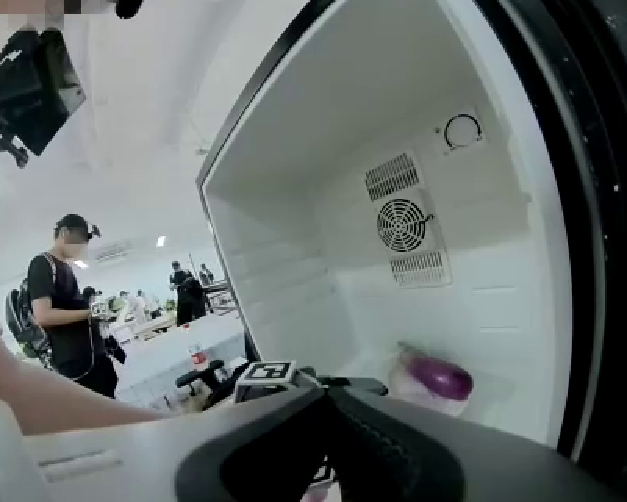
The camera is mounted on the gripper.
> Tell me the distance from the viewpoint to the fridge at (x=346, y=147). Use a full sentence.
The fridge at (x=346, y=147) lies at roughly 34.4 centimetres from the camera.
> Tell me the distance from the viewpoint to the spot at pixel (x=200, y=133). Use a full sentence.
The spot at pixel (x=200, y=133) lies at roughly 348.8 centimetres from the camera.
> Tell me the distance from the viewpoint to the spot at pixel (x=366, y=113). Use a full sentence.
The spot at pixel (x=366, y=113) lies at roughly 25.6 centimetres from the camera.
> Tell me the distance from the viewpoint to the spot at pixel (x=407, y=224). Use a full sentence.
The spot at pixel (x=407, y=224) lies at roughly 34.4 centimetres from the camera.
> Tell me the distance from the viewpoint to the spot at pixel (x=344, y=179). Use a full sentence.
The spot at pixel (x=344, y=179) lies at roughly 41.3 centimetres from the camera.
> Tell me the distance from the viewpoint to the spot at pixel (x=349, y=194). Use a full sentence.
The spot at pixel (x=349, y=194) lies at roughly 41.3 centimetres from the camera.
